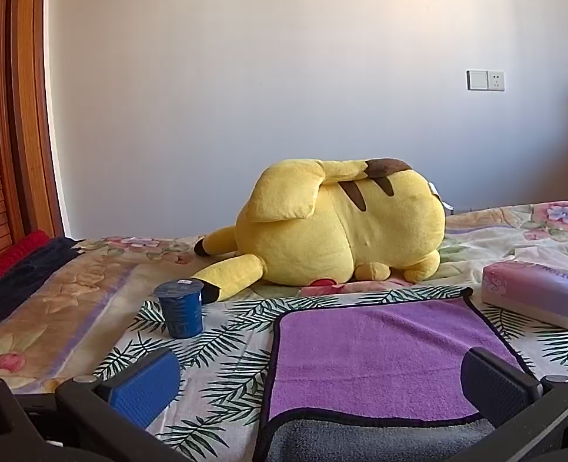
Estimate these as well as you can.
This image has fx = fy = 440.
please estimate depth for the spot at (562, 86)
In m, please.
About 1.594 meters.

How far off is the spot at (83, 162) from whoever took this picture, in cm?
About 183.0 centimeters.

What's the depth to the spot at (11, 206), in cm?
About 83.5 centimeters.

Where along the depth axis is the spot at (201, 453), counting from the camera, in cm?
About 34.1 centimeters.

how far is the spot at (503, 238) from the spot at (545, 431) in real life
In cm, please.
About 96.0 centimeters.

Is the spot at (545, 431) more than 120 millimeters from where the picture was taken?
No.

